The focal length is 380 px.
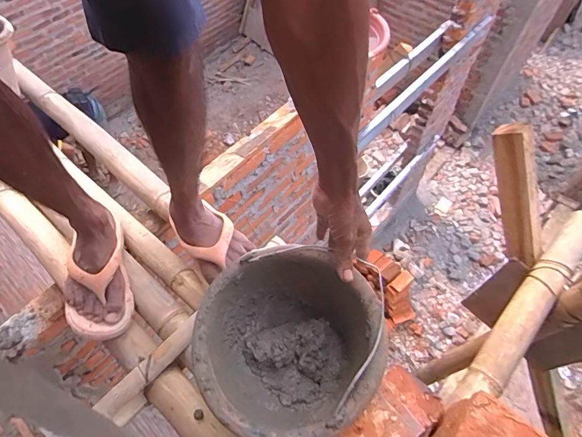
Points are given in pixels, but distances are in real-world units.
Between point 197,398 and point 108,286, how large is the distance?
0.240 m

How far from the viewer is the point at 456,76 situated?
1976 millimetres

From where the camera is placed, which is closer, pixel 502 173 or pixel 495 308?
pixel 502 173

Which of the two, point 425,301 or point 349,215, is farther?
point 425,301

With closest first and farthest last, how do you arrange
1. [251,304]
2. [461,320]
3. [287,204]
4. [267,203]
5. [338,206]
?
[338,206]
[251,304]
[267,203]
[287,204]
[461,320]

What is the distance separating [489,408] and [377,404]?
122 mm

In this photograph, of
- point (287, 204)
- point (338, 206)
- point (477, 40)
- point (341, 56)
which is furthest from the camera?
point (477, 40)

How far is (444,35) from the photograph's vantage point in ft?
5.676

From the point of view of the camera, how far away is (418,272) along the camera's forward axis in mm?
2796

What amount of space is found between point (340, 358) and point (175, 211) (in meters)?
0.367

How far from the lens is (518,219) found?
2.500 ft

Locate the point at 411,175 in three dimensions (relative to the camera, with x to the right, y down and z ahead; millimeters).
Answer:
(846, -300, 2671)

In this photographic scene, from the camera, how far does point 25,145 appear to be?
463 mm

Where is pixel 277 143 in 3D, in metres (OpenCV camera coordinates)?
(-0.039, -0.204, 1.032)

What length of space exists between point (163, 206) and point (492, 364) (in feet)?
2.255

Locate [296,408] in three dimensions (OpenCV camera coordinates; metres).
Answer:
(0.008, 0.269, 0.535)

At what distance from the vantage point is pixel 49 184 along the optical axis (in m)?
0.516

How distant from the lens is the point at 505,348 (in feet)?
2.145

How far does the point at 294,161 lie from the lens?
116.0 cm

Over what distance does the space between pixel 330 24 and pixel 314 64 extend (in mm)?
33

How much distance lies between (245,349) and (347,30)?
1.494 feet

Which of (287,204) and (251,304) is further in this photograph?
(287,204)

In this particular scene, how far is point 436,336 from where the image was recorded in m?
2.589
